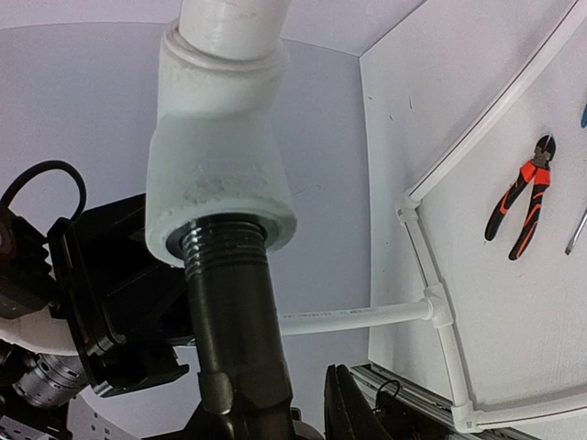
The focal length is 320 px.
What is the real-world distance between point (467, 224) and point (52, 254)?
47.9 centimetres

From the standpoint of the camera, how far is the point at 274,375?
63mm

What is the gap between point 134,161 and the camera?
0.523 metres

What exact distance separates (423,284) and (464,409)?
0.731 ft

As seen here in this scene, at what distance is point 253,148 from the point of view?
0.076m

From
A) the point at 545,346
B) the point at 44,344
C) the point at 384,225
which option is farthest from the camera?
the point at 384,225

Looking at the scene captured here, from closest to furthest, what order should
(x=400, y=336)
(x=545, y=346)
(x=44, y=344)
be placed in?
(x=44, y=344), (x=545, y=346), (x=400, y=336)

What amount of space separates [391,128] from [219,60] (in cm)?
58.6

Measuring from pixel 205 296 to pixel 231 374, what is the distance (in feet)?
0.060

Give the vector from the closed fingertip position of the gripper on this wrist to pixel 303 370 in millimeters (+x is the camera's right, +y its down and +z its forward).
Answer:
(34, 260, 511)

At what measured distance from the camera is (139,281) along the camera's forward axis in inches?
4.78

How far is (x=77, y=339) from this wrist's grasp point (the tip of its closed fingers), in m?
0.105

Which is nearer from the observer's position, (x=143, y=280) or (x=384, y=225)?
(x=143, y=280)

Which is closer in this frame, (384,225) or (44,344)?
(44,344)

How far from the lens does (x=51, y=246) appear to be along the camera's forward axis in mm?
138

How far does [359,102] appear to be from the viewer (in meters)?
0.691

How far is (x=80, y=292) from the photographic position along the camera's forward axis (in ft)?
0.412

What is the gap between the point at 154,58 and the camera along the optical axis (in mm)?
542

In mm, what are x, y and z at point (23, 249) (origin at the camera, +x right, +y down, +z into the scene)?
(-100, 11, 90)

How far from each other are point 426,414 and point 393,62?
2.194ft

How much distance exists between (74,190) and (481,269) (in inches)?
26.71

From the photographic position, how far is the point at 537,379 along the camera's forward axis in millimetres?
272

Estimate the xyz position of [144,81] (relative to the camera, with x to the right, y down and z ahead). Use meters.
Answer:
(-0.280, -0.274, 0.534)

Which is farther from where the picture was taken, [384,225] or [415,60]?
[384,225]

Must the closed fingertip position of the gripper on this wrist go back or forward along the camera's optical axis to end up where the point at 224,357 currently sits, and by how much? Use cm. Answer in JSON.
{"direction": "back", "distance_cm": 3.1}

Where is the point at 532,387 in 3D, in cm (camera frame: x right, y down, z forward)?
(31.1, 21.1, 27.6)

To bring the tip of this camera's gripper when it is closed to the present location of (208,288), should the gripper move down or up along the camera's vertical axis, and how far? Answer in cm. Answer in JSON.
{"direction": "up", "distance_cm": 3.7}
